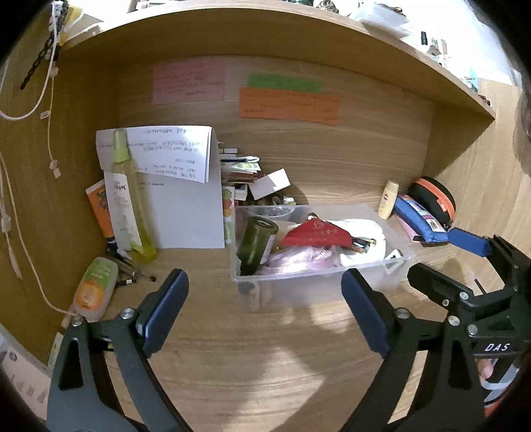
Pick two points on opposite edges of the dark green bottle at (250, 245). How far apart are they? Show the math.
Physical size ≈ 3.8 cm
Opposite edges: (240, 242), (269, 252)
Size in the image = √((269 - 240)² + (252 - 242)²) = 31 px
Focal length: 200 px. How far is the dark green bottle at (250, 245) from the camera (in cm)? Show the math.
Depth = focal length × physical size / size in the image = 200 × 3.8 / 31 = 24.5 cm
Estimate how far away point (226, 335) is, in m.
0.212
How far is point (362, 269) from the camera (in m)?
0.228
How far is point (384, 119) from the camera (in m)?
0.390
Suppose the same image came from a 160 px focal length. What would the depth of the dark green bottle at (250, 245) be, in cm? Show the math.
Depth = focal length × physical size / size in the image = 160 × 3.8 / 31 = 19.6 cm
